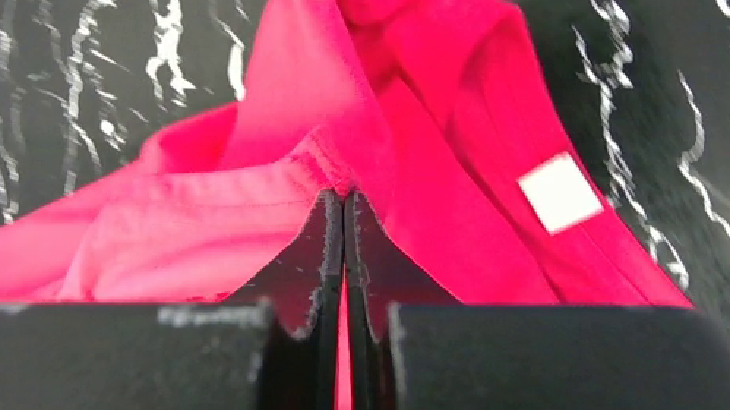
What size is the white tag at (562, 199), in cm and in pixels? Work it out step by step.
Physical size ≈ 2.8 cm
Edge pixels: (541, 164), (577, 223)
Size in the image = √((577 - 541)² + (223 - 164)²) = 69 px
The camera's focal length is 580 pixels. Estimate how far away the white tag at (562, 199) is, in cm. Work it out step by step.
Depth = focal length · physical size / size in the image = 580 · 2.8 / 69 = 23.5 cm
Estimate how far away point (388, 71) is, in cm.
28.0
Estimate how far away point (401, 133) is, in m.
0.273
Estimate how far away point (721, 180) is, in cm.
23.9
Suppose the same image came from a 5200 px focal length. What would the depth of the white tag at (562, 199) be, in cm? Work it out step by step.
Depth = focal length · physical size / size in the image = 5200 · 2.8 / 69 = 211.0 cm
